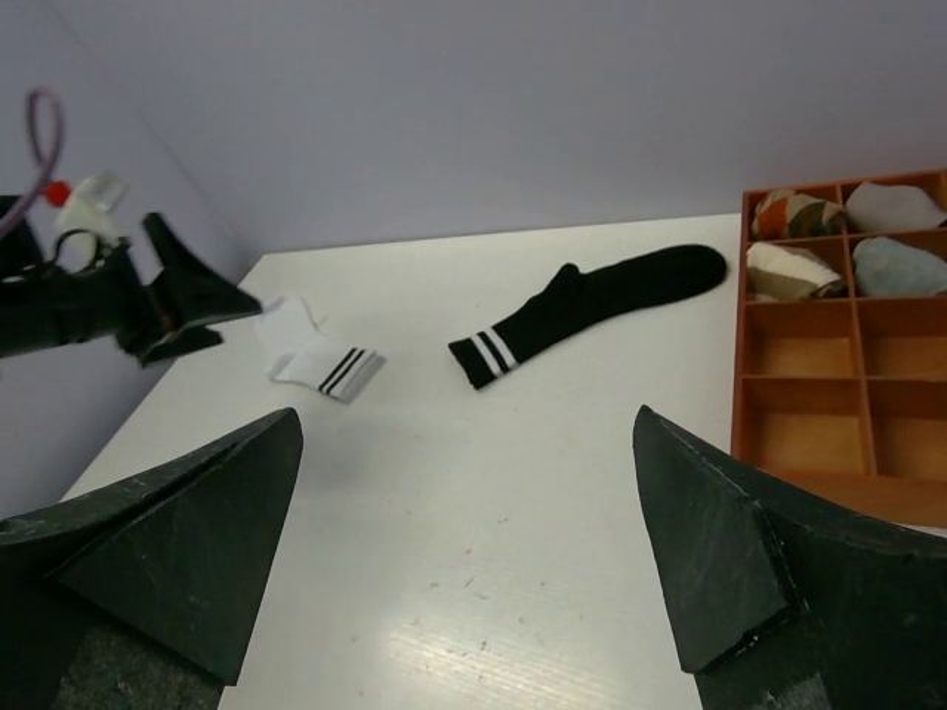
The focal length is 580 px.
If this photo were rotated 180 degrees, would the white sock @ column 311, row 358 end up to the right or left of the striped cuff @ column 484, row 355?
right
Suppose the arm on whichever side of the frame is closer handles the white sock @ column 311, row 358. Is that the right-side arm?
no
